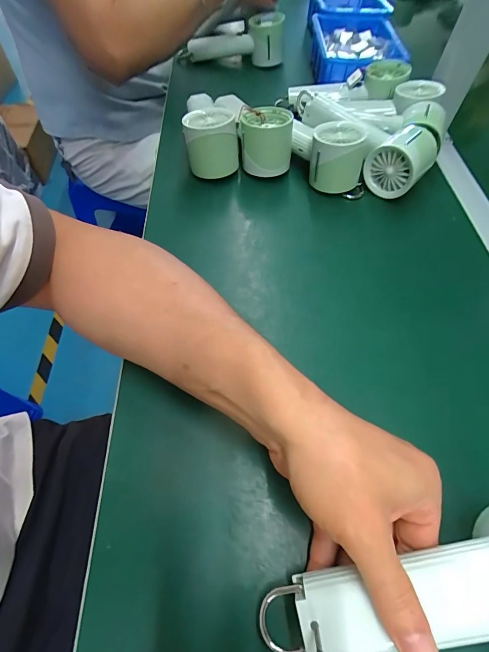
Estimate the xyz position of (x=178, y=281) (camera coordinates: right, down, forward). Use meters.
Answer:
(-0.050, -0.034, 0.250)

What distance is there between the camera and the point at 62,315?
0.894 feet

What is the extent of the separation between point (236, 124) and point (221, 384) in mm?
337

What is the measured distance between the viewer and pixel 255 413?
8.08 inches

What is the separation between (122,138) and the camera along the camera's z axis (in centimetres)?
69.8

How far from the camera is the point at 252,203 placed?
426 mm

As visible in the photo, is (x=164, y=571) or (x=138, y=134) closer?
(x=164, y=571)

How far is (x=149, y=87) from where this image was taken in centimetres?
66.5

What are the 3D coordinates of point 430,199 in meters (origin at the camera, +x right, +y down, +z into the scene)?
(0.230, -0.157, 0.407)

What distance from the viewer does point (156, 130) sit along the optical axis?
697 millimetres

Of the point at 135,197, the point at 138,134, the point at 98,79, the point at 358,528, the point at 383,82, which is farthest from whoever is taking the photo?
the point at 135,197

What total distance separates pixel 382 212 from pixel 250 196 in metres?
0.17

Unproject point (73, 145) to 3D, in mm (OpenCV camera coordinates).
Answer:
(-369, -389, 706)

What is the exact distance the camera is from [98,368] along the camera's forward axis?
116.0cm

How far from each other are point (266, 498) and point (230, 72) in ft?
2.32

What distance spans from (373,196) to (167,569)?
0.45 m

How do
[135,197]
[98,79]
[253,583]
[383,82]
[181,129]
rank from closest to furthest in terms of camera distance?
[253,583]
[181,129]
[383,82]
[98,79]
[135,197]

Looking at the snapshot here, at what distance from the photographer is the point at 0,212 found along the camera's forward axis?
0.23 m

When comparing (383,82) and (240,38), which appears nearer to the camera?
(383,82)

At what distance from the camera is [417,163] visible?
0.38 m

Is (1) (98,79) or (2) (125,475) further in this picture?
(1) (98,79)

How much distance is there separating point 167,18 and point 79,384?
1.02 meters

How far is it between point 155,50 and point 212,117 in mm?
370
